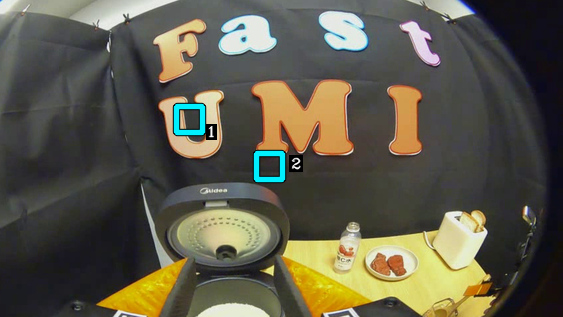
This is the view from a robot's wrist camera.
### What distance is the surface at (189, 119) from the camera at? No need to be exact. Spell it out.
eighty-nine centimetres

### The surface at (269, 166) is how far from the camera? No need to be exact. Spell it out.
eighty-six centimetres

